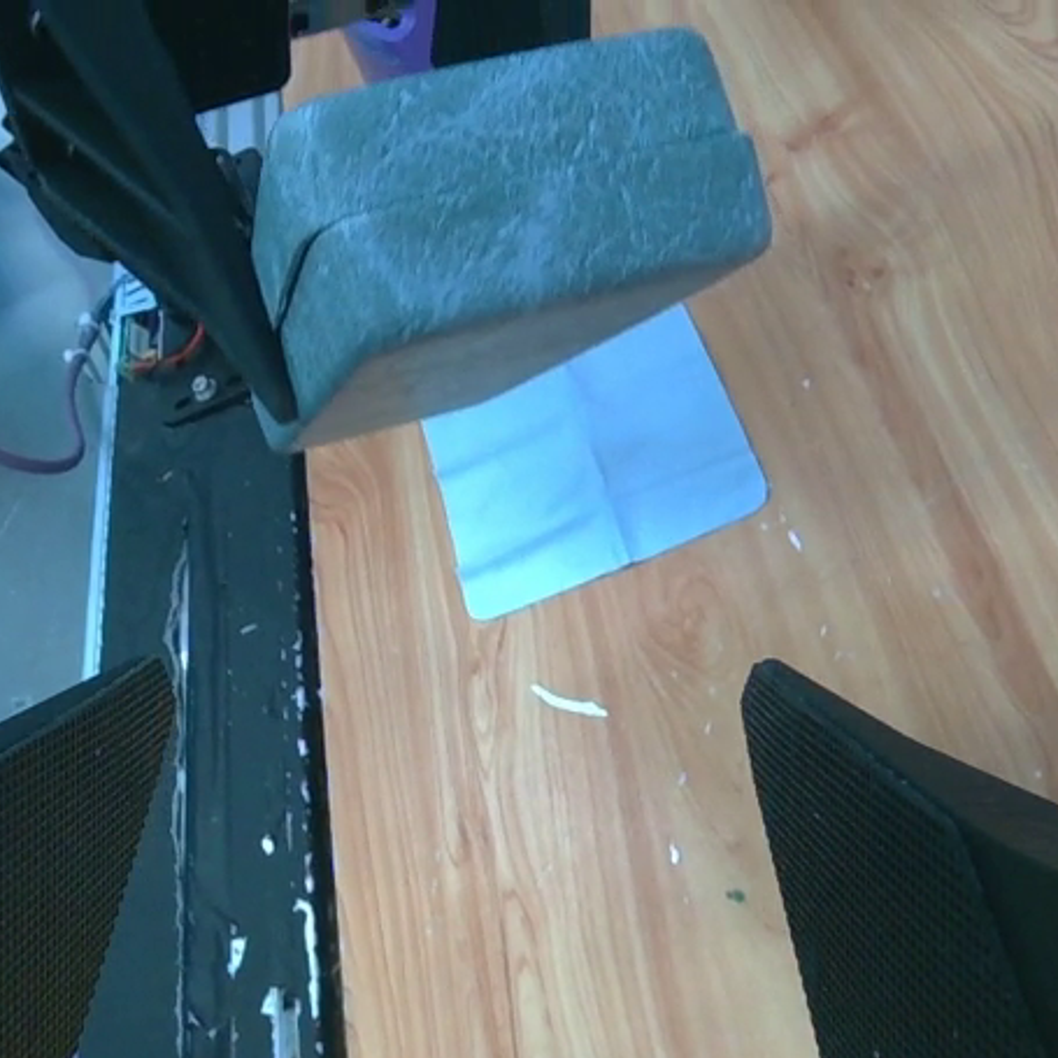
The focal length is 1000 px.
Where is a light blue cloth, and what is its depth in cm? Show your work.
Location: (594, 466)
Opposite edges: (449, 524), (729, 404)
Apparent size = sqrt((729 - 449)^2 + (524 - 404)^2) = 305 px
Physical size: about 13.3 cm
Distance from the camera = focal length * physical size / apparent size = 1000 * 13.3 / 305 = 43.6 cm
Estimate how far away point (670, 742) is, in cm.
36.7
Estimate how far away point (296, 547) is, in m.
0.487
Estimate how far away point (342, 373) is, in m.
0.157
